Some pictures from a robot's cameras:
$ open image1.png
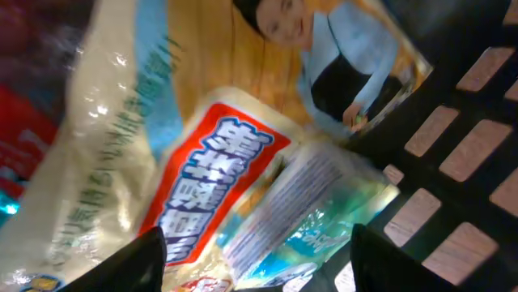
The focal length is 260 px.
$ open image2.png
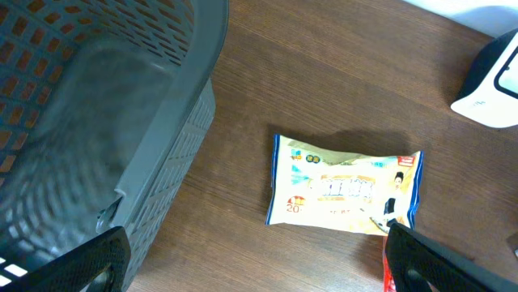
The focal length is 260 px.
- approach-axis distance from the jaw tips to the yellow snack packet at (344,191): 0.245 meters
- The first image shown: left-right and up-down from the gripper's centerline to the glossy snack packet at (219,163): 0.015 meters left / 0.022 meters up
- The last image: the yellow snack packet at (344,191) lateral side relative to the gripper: right
